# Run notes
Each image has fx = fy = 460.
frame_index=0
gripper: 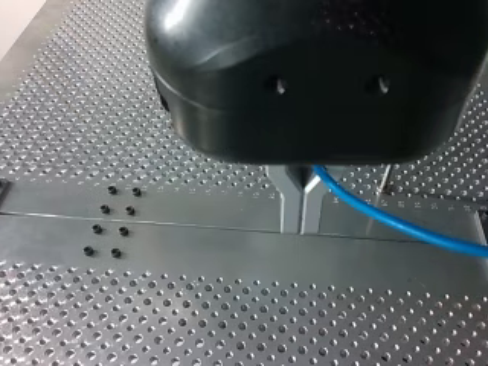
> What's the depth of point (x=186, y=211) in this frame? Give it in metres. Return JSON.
{"answer_m": 0.560}
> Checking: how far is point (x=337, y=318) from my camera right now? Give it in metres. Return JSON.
{"answer_m": 0.463}
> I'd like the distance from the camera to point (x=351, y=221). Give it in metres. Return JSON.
{"answer_m": 0.545}
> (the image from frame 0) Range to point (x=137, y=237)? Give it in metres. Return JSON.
{"answer_m": 0.535}
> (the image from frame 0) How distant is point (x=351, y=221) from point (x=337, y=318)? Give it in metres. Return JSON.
{"answer_m": 0.127}
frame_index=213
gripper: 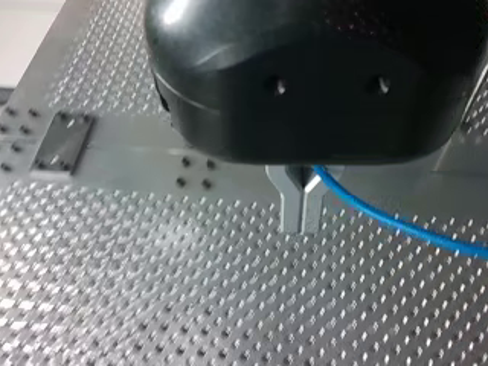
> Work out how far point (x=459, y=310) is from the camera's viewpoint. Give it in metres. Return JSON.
{"answer_m": 0.443}
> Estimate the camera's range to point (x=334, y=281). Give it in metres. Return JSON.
{"answer_m": 0.467}
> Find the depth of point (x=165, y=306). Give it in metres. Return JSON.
{"answer_m": 0.461}
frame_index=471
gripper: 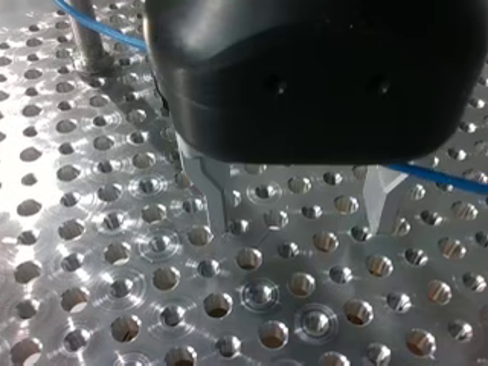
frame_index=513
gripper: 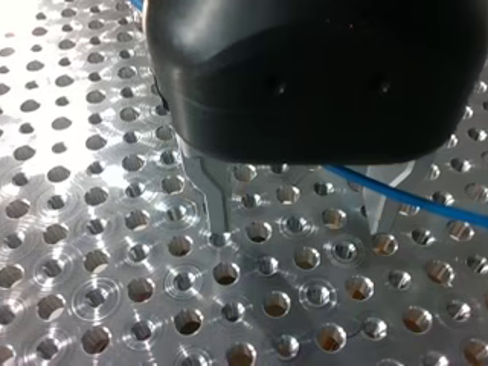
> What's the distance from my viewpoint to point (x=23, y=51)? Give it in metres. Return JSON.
{"answer_m": 0.237}
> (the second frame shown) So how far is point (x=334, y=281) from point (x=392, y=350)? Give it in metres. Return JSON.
{"answer_m": 0.084}
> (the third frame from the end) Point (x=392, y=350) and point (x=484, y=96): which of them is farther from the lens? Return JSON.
{"answer": "point (x=484, y=96)"}
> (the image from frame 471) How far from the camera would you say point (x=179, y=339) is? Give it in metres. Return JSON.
{"answer_m": 0.140}
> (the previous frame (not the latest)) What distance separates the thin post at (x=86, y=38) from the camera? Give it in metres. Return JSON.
{"answer_m": 0.217}
